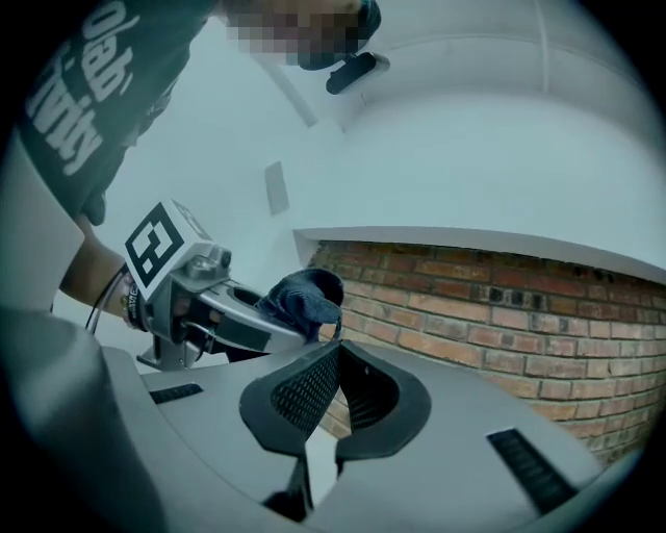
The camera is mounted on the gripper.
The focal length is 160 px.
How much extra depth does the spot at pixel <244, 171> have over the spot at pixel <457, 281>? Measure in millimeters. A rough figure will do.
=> Taking the spot at pixel <457, 281> as the reference, the spot at pixel <244, 171> is farther away by 148 millimeters.
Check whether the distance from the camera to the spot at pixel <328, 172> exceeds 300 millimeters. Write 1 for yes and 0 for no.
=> 1
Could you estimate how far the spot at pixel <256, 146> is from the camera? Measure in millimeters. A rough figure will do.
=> The estimated depth of the spot at pixel <256, 146> from the camera is 557 millimeters.
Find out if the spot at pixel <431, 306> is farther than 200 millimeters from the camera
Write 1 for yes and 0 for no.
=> 1
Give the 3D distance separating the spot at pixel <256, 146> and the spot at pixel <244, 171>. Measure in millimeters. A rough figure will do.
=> The estimated distance from the spot at pixel <244, 171> to the spot at pixel <256, 146> is 143 millimeters.
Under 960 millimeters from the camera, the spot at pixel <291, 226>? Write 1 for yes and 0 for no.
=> 1
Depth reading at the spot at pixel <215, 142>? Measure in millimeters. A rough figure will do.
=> Relative to the camera, the spot at pixel <215, 142> sits at a depth of 430 millimeters.
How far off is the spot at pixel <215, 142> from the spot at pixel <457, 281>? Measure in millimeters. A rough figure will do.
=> A string stretched from the spot at pixel <457, 281> to the spot at pixel <215, 142> would measure 986 millimeters.
